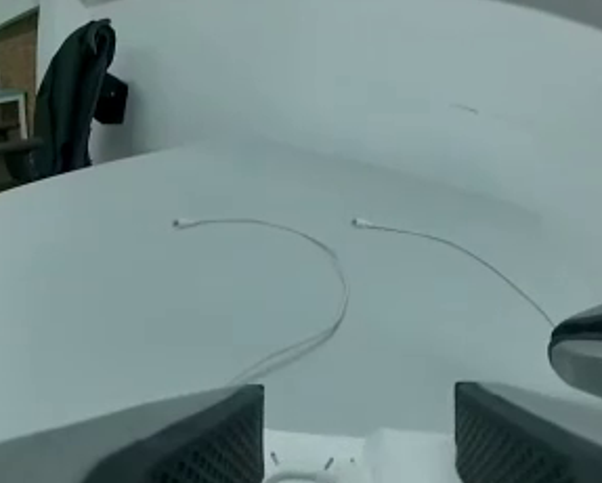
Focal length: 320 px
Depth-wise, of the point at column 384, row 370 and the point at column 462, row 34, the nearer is the point at column 384, row 370.
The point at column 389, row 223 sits 557mm from the camera.
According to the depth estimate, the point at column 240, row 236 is 463mm from the camera.
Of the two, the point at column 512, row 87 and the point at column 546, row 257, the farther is the point at column 512, row 87.
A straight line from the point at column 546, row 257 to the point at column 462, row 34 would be 736mm long.
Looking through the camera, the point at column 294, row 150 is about 1028mm away.
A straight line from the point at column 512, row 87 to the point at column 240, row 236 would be 896mm long.
